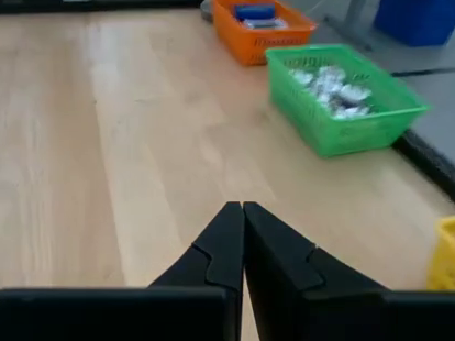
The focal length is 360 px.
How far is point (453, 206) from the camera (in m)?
0.325
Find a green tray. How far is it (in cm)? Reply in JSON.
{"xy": [337, 136], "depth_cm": 34.0}
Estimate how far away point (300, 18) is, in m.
0.520
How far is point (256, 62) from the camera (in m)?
0.510
